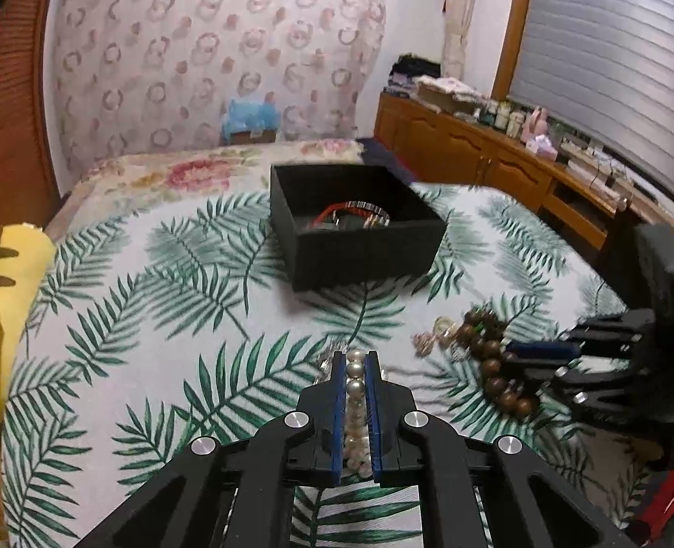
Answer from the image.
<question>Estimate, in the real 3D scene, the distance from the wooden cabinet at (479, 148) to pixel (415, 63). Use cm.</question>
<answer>approx 95.3 centimeters</answer>
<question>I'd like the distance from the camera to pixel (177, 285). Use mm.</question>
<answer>Its depth is about 224 millimeters.</answer>
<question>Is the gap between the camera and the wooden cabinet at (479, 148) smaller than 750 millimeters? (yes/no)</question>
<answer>No</answer>
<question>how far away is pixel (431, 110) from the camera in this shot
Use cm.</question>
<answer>About 162.2 centimeters.</answer>
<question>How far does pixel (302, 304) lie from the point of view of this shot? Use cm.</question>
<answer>Looks like 22.6 centimeters.</answer>
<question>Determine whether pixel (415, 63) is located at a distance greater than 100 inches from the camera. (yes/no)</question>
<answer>No</answer>
